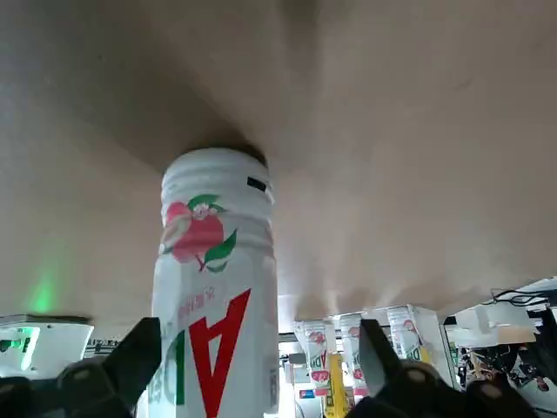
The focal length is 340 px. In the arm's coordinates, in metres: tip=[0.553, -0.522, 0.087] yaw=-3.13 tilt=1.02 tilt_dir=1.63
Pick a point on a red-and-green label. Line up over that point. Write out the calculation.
Red-and-green label: at (214, 304)
Going straight down, the gripper lands at: (262, 323)
Error right in the image ~ -0.020 m
Error up in the image ~ 0.010 m
Image right, in the arm's axes = (cos(yaw), sin(yaw)) = (cos(-3.13), sin(-3.13)) = (-1.000, -0.012)
Image up, in the arm's axes = (-sin(yaw), cos(yaw)) = (0.012, -1.000)
Move = error right * image right + error up * image up = -0.020 * (-1.000, -0.012) + 0.010 * (0.012, -1.000) = (0.020, -0.010) m
Goal = tip + move = (0.553, -0.522) + (0.020, -0.010) = (0.573, -0.532) m
Distance to move = sqrt(0.020**2 + (-0.010)**2) = 0.022 m
Lined up to begin with (within 0.02 m)? 0.022 >= 0.02, so no
